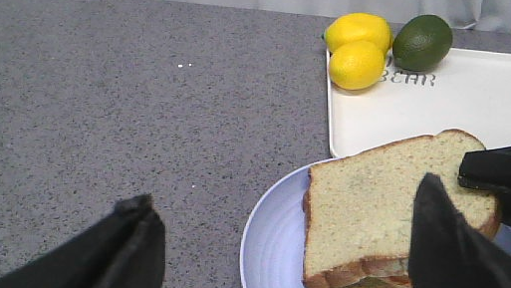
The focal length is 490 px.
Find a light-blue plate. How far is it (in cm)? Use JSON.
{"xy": [279, 256], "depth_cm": 38.1}
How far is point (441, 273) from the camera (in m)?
0.097
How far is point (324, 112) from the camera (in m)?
0.554
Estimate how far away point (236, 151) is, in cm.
48.8
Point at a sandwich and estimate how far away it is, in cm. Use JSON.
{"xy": [387, 207], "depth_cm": 35.2}
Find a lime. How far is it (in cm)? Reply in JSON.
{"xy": [422, 42], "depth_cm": 60.5}
